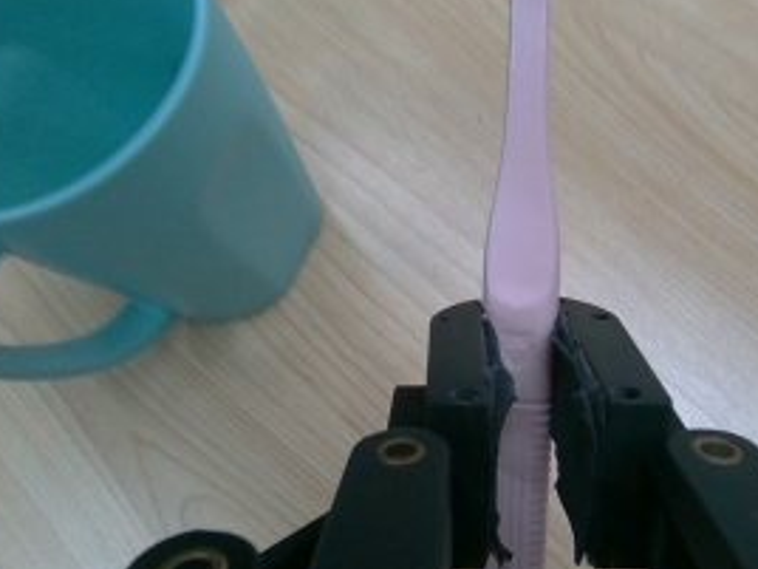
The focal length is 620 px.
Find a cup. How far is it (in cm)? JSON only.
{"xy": [80, 145], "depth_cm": 19.8}
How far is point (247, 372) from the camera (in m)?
0.218
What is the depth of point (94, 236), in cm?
14.1
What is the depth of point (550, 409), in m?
0.095
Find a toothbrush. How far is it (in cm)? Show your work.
Position in the image: (521, 230)
Edge pixels: (487, 316), (555, 317)
Span in pixels = sqrt((555 - 487)^2 + (317 - 316)^2) = 68 px
True span: about 1.0 cm
Distance from the camera = focal length * true span / span in pixels = 620 * 1.0 / 68 = 9.1 cm
